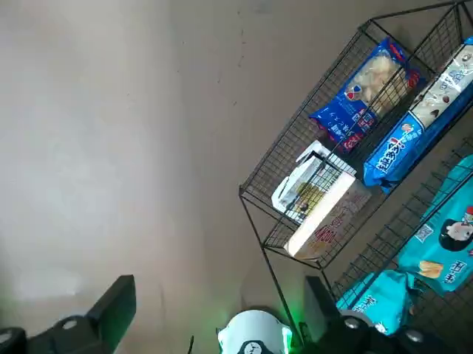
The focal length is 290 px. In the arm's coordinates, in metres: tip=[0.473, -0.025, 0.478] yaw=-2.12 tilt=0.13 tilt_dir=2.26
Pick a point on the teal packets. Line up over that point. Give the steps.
Teal packets: at (443, 244)
Going straight down, the gripper lands at: (243, 152)
Error right in the picture ≈ 0.179 m
Error up in the picture ≈ -0.024 m
Picture right, in the arm's axes = (cos(yaw), sin(yaw)) = (cos(-2.12), sin(-2.12)) = (-0.522, -0.853)
Picture up, in the arm's axes = (-sin(yaw), cos(yaw)) = (0.853, -0.522)
Move = error right × picture right + error up × picture up = 0.179 × (-0.522, -0.853) + (-0.024) × (0.853, -0.522) = (-0.114, -0.140) m
New position = tip + move = (0.473, -0.025) + (-0.114, -0.140) = (0.359, -0.165) m
Distance to move = √((-0.114)² + (-0.140)²) = 0.181 m
Lined up already (within 0.02 m)? 0.181 ≥ 0.02, so no
